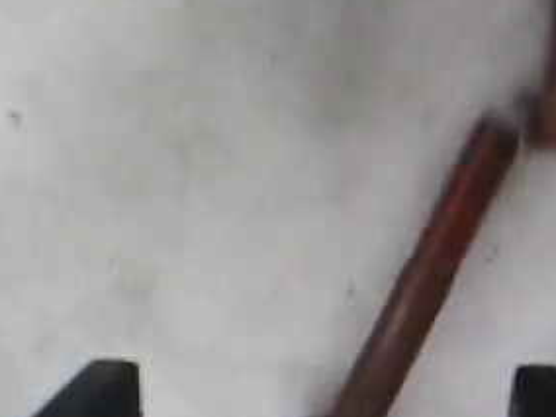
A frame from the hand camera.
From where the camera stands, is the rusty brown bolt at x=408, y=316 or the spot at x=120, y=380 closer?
spot at x=120, y=380
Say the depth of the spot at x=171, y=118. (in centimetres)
18.8
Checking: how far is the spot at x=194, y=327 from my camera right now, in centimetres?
19.5
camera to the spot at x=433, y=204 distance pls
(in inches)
7.5
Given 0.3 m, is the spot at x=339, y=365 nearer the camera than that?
yes
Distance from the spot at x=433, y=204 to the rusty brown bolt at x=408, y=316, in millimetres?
23
